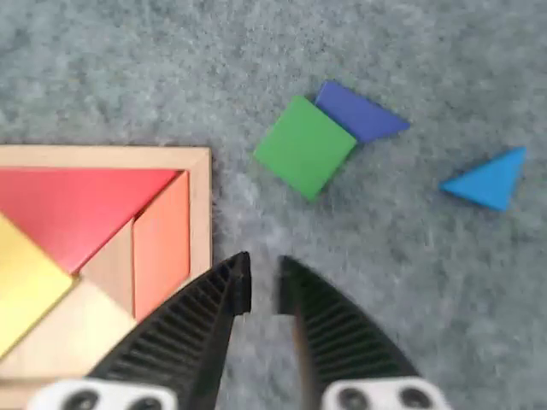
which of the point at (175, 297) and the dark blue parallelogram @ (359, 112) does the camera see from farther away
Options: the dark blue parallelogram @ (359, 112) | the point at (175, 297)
the dark blue parallelogram @ (359, 112)
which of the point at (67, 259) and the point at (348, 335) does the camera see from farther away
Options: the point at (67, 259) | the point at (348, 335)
the point at (67, 259)
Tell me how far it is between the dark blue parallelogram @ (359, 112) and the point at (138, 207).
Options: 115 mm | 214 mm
115 mm
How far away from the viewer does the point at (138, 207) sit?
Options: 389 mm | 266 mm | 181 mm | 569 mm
181 mm
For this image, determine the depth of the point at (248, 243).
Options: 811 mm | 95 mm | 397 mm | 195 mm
195 mm
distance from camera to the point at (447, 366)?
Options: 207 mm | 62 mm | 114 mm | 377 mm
207 mm
